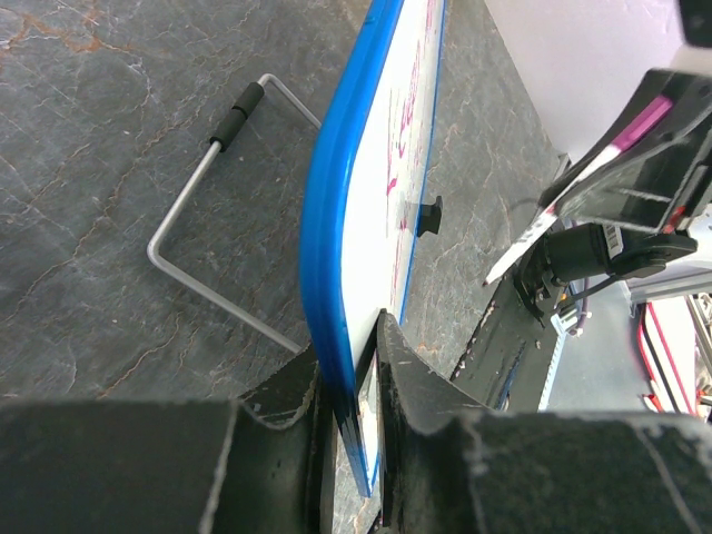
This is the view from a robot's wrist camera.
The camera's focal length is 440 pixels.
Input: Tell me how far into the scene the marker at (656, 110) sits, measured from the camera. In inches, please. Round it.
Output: 11
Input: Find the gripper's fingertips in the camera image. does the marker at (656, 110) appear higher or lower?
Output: Higher.
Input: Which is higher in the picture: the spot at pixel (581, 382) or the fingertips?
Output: The fingertips.
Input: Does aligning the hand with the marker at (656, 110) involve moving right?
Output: Yep.
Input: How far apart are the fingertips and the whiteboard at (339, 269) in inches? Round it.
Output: 3
